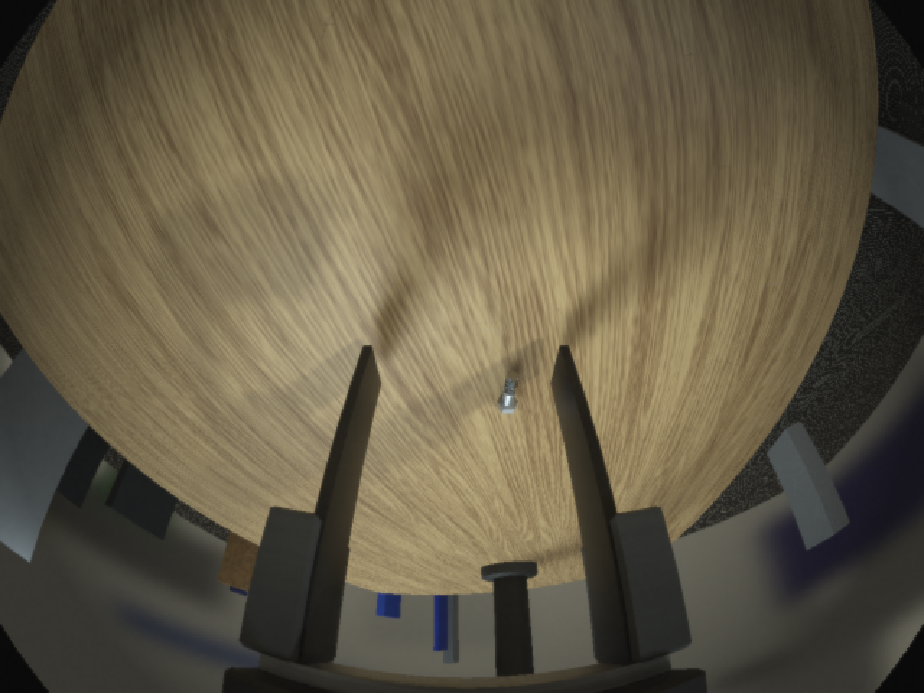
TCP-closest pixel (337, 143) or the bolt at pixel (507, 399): the bolt at pixel (507, 399)
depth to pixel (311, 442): 19.5 cm
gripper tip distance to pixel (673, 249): 9.7 cm
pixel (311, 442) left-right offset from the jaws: left by 9.9 cm
